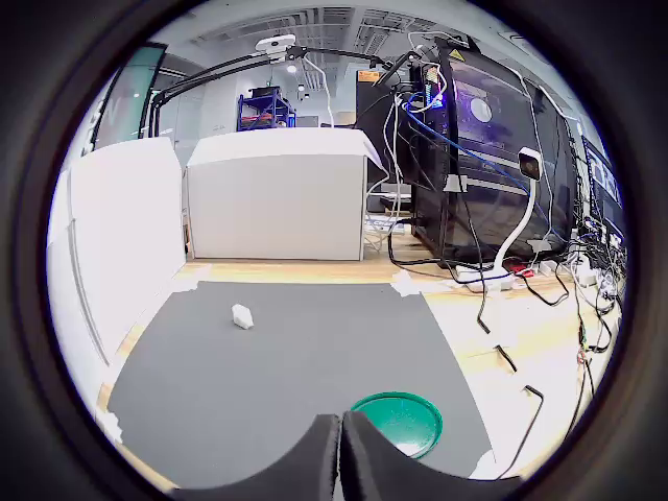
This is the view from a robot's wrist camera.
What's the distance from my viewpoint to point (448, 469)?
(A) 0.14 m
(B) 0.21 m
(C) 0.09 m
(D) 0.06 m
A
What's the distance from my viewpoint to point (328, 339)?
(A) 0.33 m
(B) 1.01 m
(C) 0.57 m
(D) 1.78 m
A
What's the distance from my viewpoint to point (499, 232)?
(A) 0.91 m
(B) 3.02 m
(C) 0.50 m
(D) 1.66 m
C
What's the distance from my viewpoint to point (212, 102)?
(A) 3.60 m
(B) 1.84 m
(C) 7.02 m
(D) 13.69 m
A
